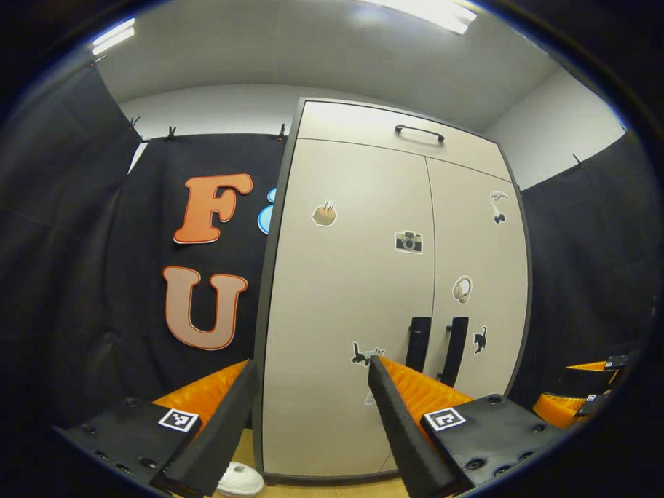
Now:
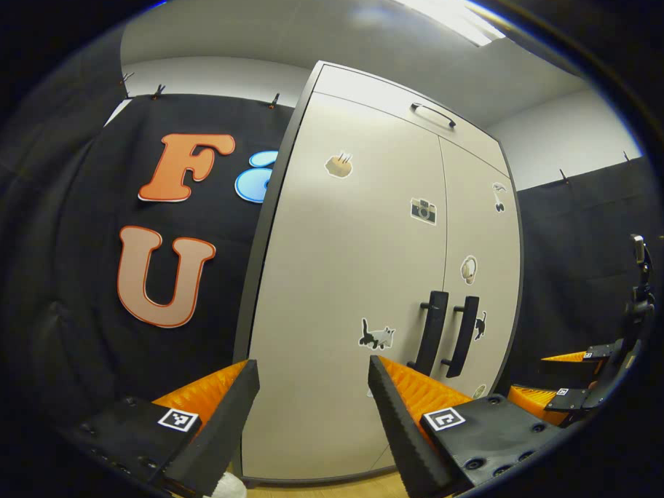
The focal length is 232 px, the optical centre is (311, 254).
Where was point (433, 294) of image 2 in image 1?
[415, 320]
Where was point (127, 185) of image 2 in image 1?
[163, 230]
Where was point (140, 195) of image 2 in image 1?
[176, 239]
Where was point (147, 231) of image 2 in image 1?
[186, 270]
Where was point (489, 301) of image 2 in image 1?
[488, 316]
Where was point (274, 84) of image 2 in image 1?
[280, 110]
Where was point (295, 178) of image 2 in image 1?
[288, 230]
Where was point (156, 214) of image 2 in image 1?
[192, 254]
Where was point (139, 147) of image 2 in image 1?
[166, 193]
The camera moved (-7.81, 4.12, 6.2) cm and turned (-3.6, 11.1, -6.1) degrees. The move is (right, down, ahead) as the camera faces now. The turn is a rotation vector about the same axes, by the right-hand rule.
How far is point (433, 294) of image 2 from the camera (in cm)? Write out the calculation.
Same point in image 1: (415, 320)
Lens distortion: too large to triangulate
Depth by eye ≈ 26.1 cm
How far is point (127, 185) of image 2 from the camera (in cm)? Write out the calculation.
Same point in image 1: (163, 230)
Lens distortion: too large to triangulate
Depth by eye ≈ 56.5 cm
